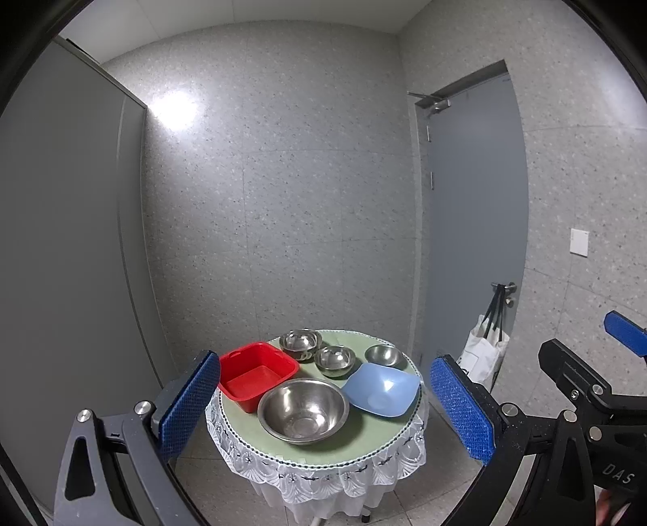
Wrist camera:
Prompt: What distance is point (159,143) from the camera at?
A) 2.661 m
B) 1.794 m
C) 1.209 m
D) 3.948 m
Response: C)

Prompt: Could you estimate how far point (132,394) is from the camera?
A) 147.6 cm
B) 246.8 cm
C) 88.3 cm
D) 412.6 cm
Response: C)

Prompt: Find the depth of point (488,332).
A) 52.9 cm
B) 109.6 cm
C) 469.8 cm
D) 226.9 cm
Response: B)

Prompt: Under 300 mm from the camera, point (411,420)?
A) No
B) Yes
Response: A)

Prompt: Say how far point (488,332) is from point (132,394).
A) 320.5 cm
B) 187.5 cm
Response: B)

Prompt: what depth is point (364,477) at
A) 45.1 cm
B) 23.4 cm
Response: A)

